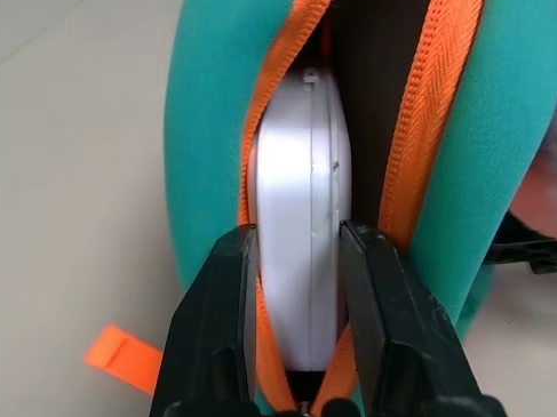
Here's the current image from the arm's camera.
(1) Do you think the spot at pixel [116, 363] or the white pencil case at pixel [295, 162] is closer to the camera?
Solution: The white pencil case at pixel [295, 162]
(2) Depth reading at the spot at pixel [54, 270]?
Solution: About 294 millimetres
(3) Need to know the nearer one: the spot at pixel [207, 281] or the spot at pixel [63, 350].
Solution: The spot at pixel [207, 281]
(4) Farther one, the spot at pixel [190, 349] or the spot at pixel [138, 114]?
Solution: The spot at pixel [138, 114]
(5) Estimate the camera's range to the spot at pixel [38, 58].
Solution: About 461 millimetres
(6) Now find how far the white pencil case at pixel [295, 162] is from the spot at pixel [138, 114].
Solution: About 329 millimetres
(7) Give the 3D distance separating the spot at pixel [116, 363] and the spot at pixel [63, 350].
Solution: About 34 millimetres
(8) How distant is the spot at pixel [38, 58] from the spot at pixel [54, 270]?
Solution: About 276 millimetres
